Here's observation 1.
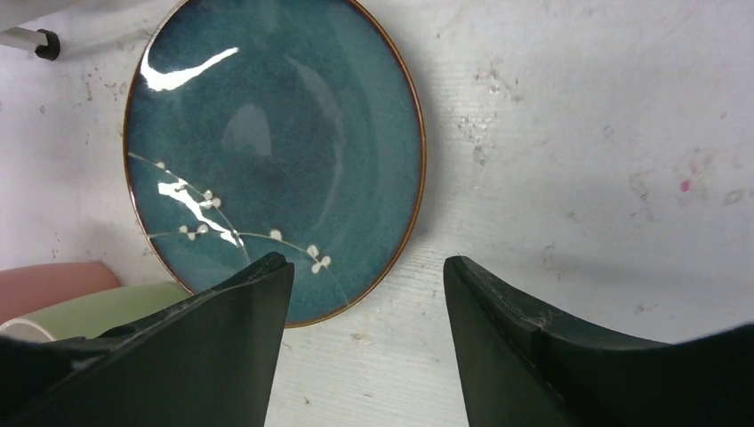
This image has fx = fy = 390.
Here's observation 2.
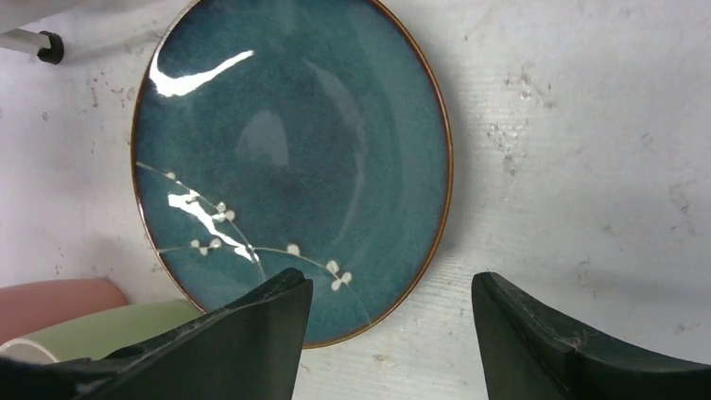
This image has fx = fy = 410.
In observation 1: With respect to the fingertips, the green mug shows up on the left side of the frame.
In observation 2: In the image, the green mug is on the left.
